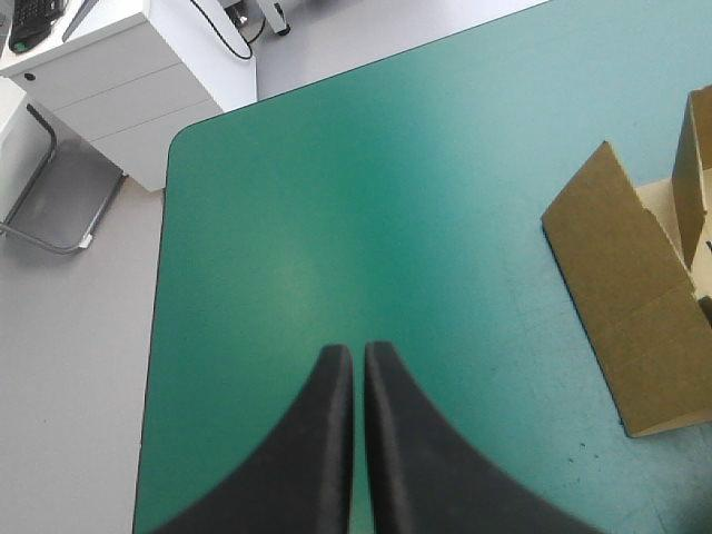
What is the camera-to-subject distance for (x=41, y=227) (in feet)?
6.117

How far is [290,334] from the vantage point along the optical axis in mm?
508

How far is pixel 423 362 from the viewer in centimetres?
45.3

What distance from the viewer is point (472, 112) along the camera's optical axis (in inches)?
21.73

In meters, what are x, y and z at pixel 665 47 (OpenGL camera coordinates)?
(0.288, 0.176, -0.509)

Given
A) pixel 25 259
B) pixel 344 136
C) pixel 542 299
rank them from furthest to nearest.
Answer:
pixel 25 259
pixel 344 136
pixel 542 299

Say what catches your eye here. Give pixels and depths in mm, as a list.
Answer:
- white drawer cabinet [105, 83]: 1321 mm

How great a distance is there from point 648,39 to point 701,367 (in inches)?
13.39

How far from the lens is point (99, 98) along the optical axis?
1358 millimetres

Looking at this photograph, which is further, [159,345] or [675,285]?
[159,345]

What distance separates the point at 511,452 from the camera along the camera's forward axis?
1.315ft

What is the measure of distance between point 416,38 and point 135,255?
1057 mm

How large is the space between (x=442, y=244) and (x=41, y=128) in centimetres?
210.7

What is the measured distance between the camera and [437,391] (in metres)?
0.439

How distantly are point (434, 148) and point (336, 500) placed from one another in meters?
0.505

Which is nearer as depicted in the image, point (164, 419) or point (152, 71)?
point (164, 419)

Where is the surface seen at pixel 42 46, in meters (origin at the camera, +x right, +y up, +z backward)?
(-0.690, 0.433, -1.244)

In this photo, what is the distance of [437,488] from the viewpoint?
0.066 m
